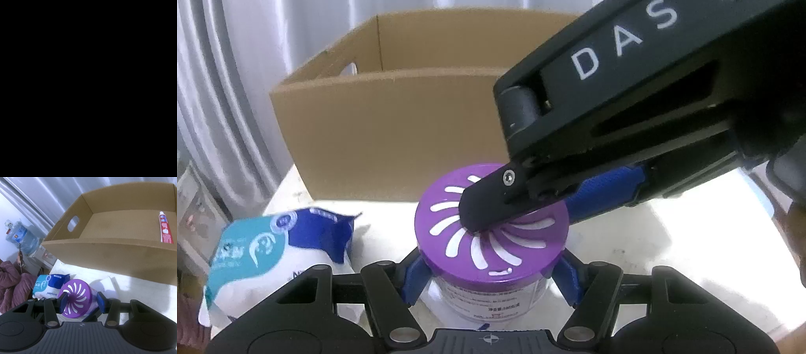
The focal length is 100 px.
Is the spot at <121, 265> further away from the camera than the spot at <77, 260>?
no
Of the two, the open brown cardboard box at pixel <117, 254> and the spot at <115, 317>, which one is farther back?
the open brown cardboard box at pixel <117, 254>
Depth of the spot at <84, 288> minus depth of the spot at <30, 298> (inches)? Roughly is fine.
-18 in
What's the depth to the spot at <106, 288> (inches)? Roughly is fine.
9 in
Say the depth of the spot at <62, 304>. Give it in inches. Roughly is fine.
4 in
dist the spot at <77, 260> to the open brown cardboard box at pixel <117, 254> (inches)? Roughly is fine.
5 in
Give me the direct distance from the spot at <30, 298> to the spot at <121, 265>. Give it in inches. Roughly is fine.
26 in
